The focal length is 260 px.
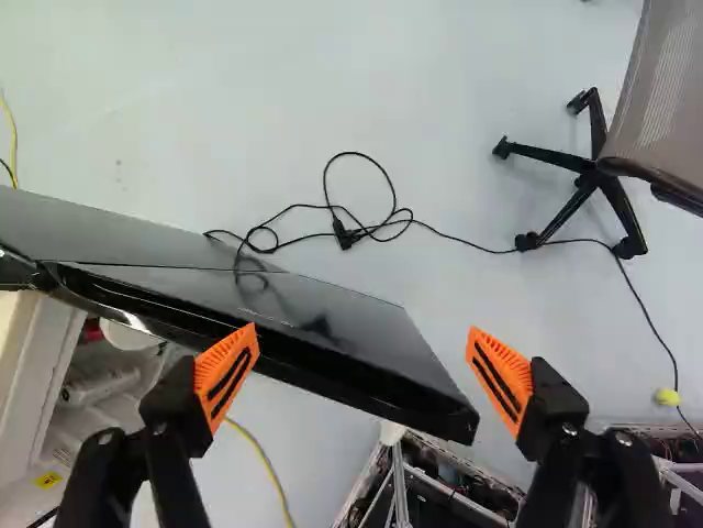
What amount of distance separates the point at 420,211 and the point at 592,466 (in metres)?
1.008

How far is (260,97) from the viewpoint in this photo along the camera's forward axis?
1.099 meters

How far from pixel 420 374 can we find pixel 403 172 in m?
0.938

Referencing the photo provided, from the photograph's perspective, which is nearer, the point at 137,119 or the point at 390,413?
the point at 390,413

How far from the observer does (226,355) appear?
14.3cm

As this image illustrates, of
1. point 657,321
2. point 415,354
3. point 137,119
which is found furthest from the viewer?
point 137,119

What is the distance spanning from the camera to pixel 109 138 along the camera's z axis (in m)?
1.141

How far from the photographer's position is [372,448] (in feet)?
3.370

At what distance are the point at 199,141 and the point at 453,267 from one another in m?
1.183

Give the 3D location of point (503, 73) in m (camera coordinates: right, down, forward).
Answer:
(0.568, -0.804, 1.035)

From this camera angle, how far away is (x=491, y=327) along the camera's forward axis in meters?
1.020

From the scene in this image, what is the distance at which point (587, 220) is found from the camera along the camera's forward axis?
1.003m

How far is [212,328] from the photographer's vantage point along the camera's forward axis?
263mm

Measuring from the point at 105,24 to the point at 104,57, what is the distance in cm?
18.0

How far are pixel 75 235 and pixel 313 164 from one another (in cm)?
83.3

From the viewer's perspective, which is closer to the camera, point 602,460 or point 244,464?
point 602,460

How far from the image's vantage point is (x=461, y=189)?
40.75 inches

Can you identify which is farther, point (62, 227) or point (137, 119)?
point (137, 119)

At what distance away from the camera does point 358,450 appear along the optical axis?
103.1cm

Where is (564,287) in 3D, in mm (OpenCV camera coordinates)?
(779, 50, 1004)

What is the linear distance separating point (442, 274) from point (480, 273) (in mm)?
148

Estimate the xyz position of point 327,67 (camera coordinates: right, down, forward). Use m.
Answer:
(-0.139, -0.858, 1.083)

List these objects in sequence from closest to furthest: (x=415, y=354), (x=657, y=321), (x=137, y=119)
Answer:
1. (x=415, y=354)
2. (x=657, y=321)
3. (x=137, y=119)
